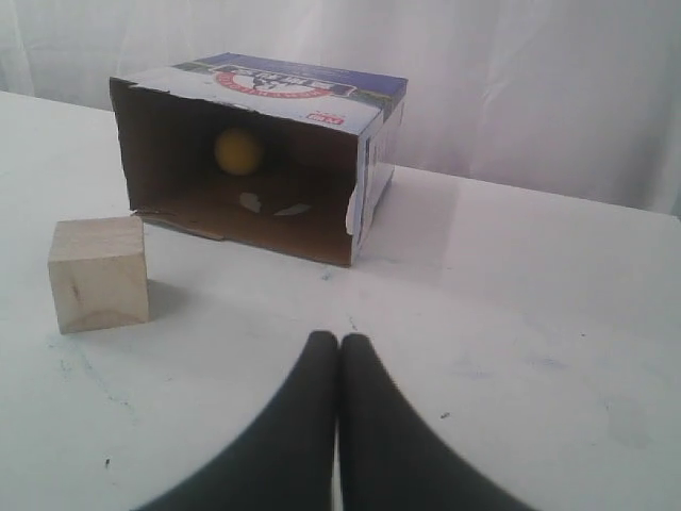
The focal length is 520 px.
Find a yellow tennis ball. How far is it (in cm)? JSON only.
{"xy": [237, 148], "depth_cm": 62.8}
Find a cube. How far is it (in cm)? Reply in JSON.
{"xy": [96, 265], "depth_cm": 36.6}
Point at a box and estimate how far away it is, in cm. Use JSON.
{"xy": [325, 122], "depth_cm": 44.2}
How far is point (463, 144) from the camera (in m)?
0.760
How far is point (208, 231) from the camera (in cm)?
51.9
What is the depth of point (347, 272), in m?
0.488
